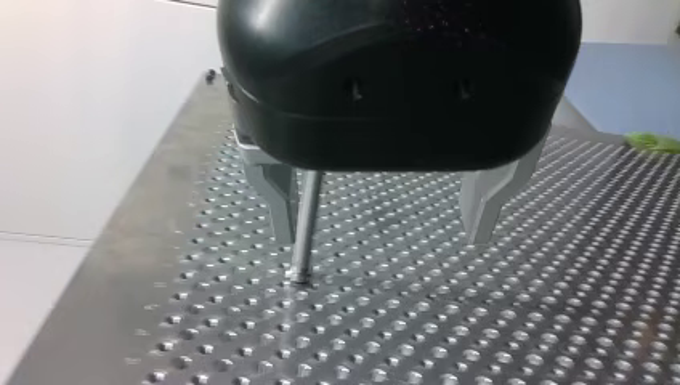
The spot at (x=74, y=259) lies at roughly 131.5 centimetres from the camera.
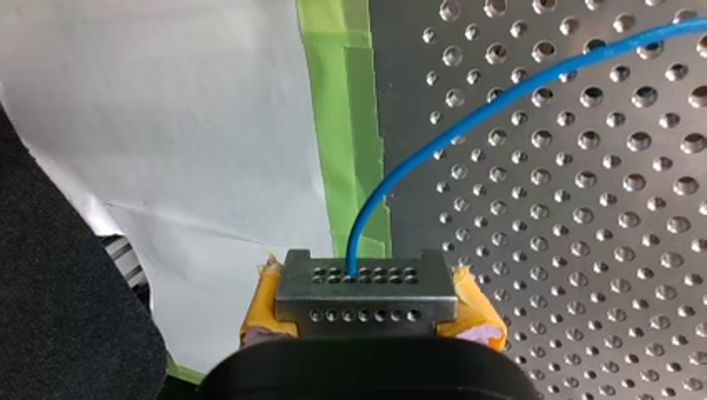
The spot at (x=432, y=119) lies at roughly 25.7 centimetres from the camera.
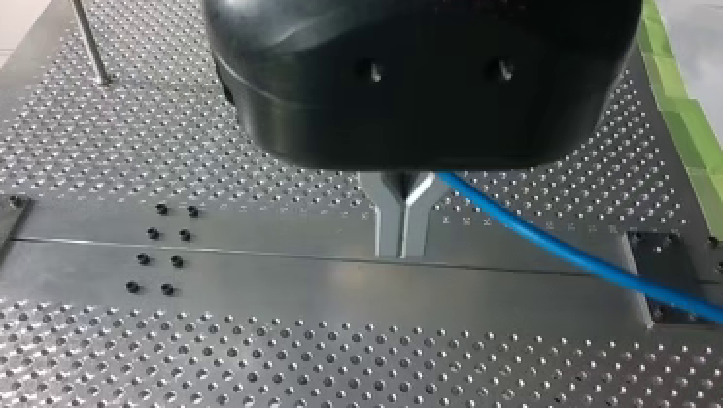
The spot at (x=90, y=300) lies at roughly 50.6 centimetres from the camera.
